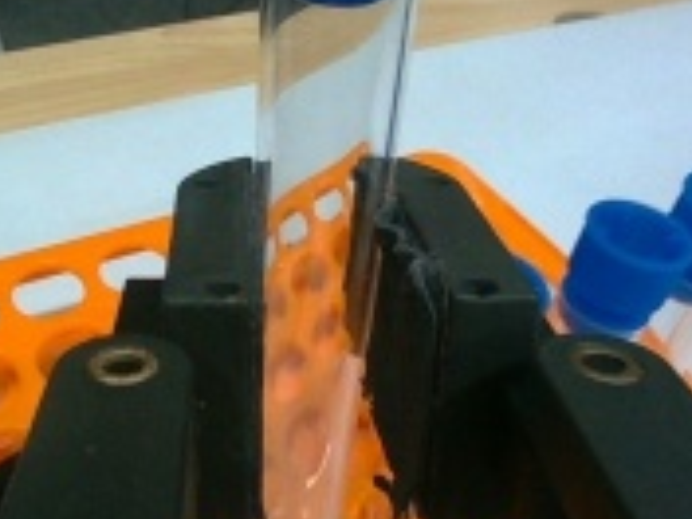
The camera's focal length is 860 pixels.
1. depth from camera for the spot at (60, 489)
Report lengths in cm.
From where the picture was taken, the spot at (60, 489) is about 5.7 centimetres away.
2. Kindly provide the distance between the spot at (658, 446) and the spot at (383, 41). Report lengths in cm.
distance from the spot at (658, 446) to the spot at (383, 41) is roughly 3.6 centimetres
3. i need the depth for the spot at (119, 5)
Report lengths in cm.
The spot at (119, 5) appears at a camera distance of 169.9 centimetres.
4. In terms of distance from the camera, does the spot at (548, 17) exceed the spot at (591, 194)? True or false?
True.
